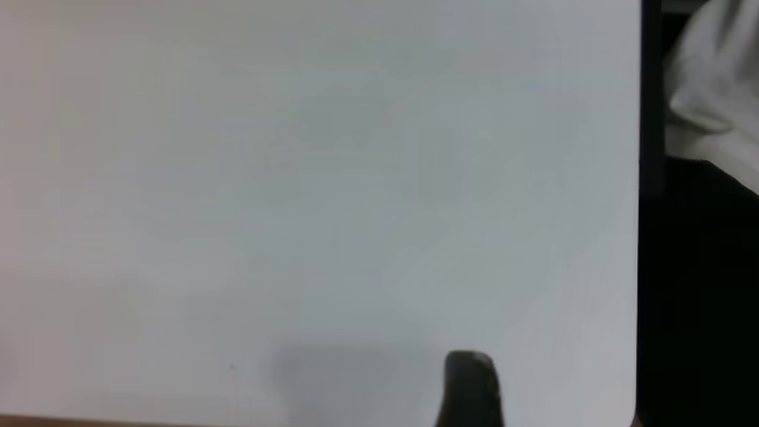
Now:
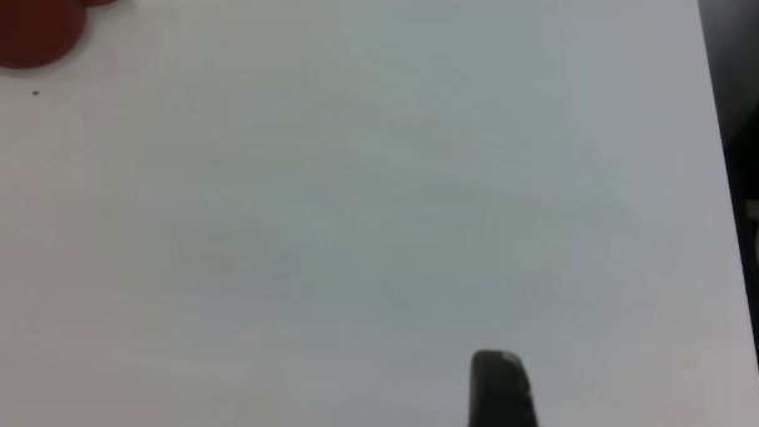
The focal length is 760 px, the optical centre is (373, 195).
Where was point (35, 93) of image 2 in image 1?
out of view
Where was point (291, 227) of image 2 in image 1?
[146, 99]
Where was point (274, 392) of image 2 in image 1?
[136, 287]
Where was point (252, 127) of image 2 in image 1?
out of view
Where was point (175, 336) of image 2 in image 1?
[20, 230]
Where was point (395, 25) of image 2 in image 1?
out of view
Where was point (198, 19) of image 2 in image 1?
out of view
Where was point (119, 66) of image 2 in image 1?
out of view
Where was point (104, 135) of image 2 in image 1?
out of view
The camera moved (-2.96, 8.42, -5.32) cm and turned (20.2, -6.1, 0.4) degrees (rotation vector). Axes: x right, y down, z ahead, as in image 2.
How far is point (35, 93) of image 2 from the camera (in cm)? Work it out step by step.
Match in image 1: out of view, so can't triangulate
Depth by eye ≈ 53.9 cm
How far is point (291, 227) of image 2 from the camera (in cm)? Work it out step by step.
Match in image 1: (146, 99)
Lens distortion: small
Corrected for the turn = (146, 99) rotated by (-20.2, 6.1, -0.4) degrees = (229, 371)
Parallax in y = 371 - 227 = 144 px
Pixels from centre = 371 - 195 = 176 px
Depth = (focal length × move down - pixels from centre × move ahead) / parallax = (760 × 8.42 - 176 × (-5.32)) / 144 = (6399.2 - (-936.32)) / 144 = 7335.52 / 144 = 50.9 cm
